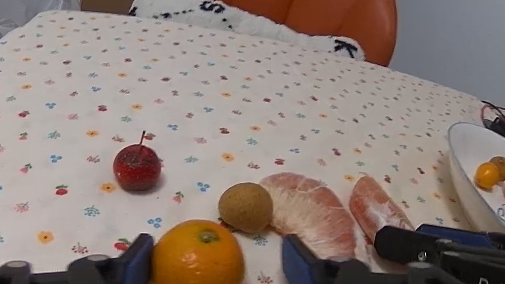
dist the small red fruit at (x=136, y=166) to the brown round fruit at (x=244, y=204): 5.9 centimeters
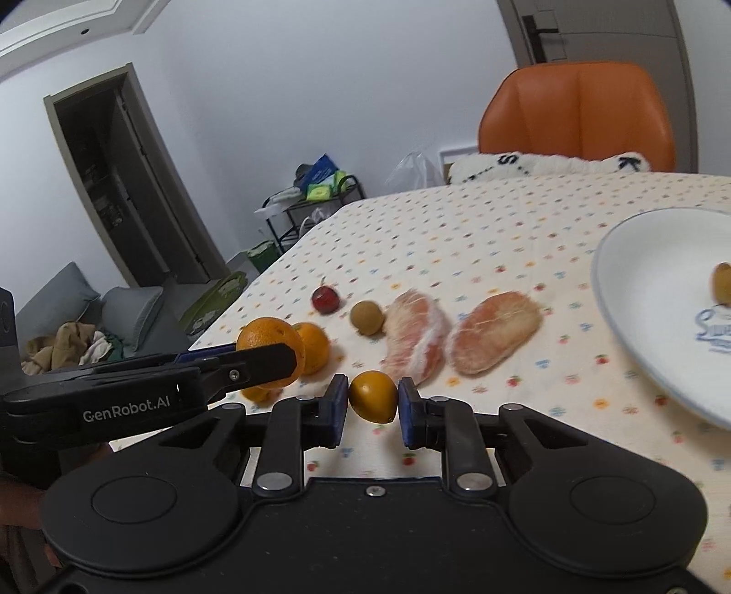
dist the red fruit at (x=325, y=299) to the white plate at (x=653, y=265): 27.1 centimeters
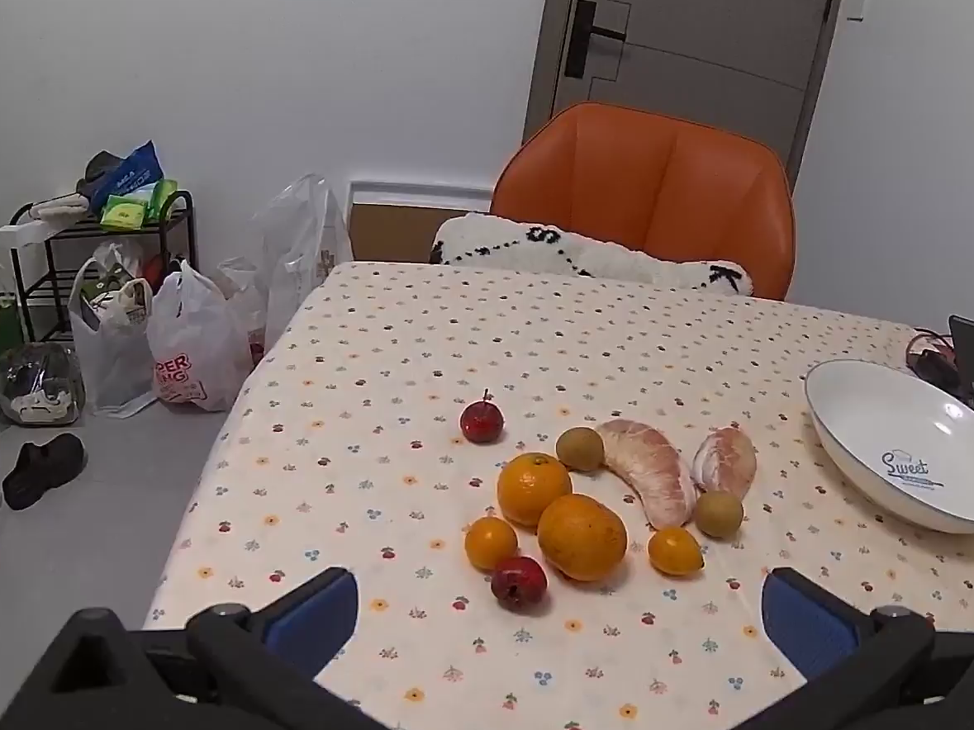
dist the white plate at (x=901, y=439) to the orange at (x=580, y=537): 32.8 centimeters
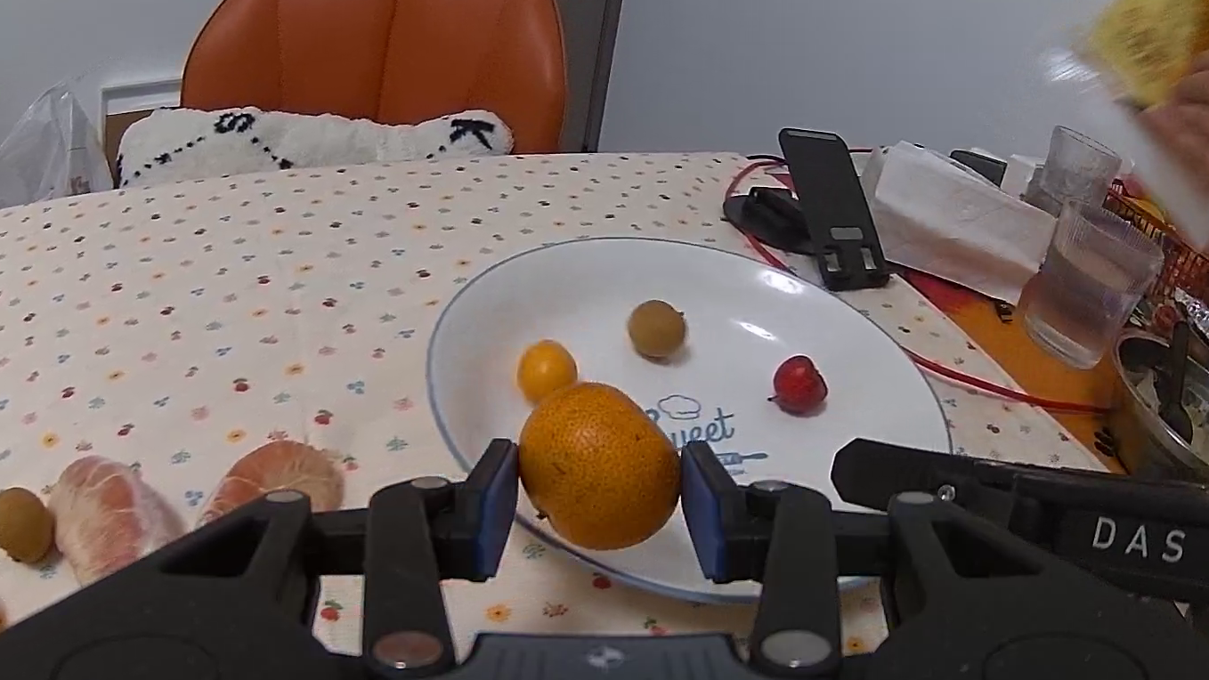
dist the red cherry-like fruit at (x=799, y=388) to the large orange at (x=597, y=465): 15.9 centimeters
